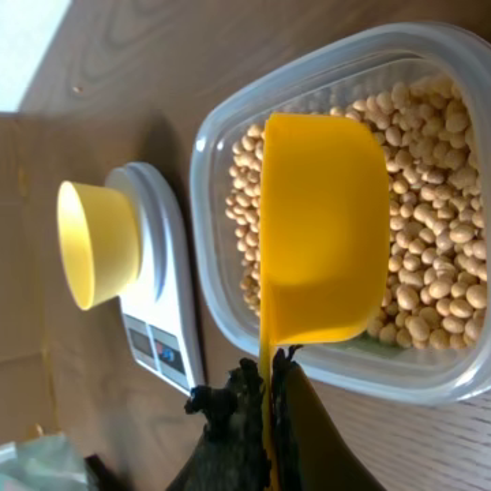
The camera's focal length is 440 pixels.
Which side edge, left or right, would the white scale at (156,299) leave the frame through if it took the shortest horizontal path out?
A) left
B) right
Answer: A
If this image were displayed normally, would the white scale at (156,299) show up on the right or left half?
A) right
B) left
Answer: B
